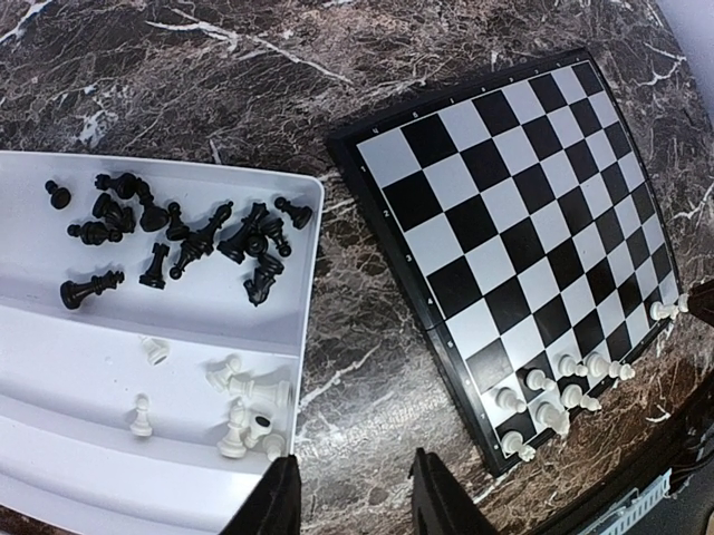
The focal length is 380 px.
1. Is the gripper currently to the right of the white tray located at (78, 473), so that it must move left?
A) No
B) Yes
B
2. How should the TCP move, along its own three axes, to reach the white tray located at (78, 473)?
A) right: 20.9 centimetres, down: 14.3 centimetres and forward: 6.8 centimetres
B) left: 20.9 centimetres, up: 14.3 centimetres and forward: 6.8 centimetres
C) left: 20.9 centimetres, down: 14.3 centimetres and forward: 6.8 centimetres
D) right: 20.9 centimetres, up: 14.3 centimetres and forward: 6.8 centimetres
C
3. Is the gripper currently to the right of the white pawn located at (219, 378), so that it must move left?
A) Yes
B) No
A
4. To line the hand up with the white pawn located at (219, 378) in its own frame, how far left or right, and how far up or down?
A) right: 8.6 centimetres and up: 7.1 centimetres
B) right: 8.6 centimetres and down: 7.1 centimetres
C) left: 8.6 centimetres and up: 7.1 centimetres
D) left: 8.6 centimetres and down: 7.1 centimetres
D
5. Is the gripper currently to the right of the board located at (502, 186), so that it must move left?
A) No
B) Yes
A
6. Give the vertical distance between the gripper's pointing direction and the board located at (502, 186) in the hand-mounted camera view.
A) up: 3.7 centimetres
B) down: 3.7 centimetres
A
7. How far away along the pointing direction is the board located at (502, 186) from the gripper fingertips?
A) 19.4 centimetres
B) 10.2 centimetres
A
